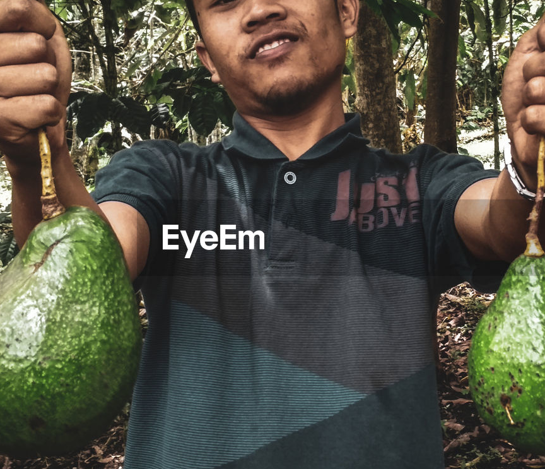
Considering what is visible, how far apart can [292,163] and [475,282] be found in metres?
0.49

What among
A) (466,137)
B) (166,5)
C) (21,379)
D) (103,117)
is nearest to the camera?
(21,379)

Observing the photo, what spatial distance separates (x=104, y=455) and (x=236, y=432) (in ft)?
6.40

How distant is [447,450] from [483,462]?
0.17 metres

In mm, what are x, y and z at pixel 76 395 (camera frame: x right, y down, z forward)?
(-220, 180, 725)

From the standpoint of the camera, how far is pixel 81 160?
520 cm

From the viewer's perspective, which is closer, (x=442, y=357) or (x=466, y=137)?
(x=442, y=357)

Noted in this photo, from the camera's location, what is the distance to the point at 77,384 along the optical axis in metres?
0.73

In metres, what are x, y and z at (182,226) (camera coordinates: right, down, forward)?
(-0.21, -0.02, 1.53)

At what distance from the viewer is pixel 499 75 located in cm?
747

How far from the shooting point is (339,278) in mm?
1474

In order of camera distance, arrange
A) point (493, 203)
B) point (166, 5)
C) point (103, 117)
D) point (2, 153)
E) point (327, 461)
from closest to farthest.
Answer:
point (2, 153), point (493, 203), point (327, 461), point (103, 117), point (166, 5)

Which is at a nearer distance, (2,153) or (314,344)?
(2,153)

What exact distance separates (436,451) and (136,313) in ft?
2.89

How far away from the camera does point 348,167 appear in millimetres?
1591

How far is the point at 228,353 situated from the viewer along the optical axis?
142cm

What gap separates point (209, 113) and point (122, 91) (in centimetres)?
67

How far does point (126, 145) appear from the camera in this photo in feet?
14.3

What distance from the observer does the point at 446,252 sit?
1.45m

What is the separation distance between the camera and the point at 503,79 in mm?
937

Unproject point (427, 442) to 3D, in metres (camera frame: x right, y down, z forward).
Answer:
(0.33, 0.45, 1.42)

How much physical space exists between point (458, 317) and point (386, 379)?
2.78 metres

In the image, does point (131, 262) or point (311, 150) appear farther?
point (311, 150)
